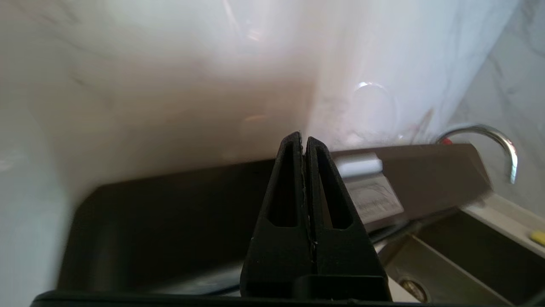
Input: Depth of the white marble wall near (149, 76) from the viewer? Reply in plain English.
Output: It's roughly 0.194m from the lens.
Input: Of the two, the spot at pixel (80, 26) and the spot at pixel (509, 64), which one is farther back? Reply in plain English.
Output: The spot at pixel (509, 64) is farther.
Input: Now find how far the white marble wall near (149, 76) is from the spot at pixel (41, 60). Reply in plain English.
Output: Approximately 0.059m.
Input: Could you tell me how far apart the spot at pixel (523, 187) and the spot at pixel (515, 68) really are? Reply in plain English.
Output: About 0.334m apart.
Input: Between the spot at pixel (178, 17) and the spot at pixel (87, 39), which is nearer the lens? Reply in plain English.
Output: The closer one is the spot at pixel (87, 39).
Input: Say the depth of the spot at pixel (523, 187). Reply in plain English.
Output: Depth: 0.778m.
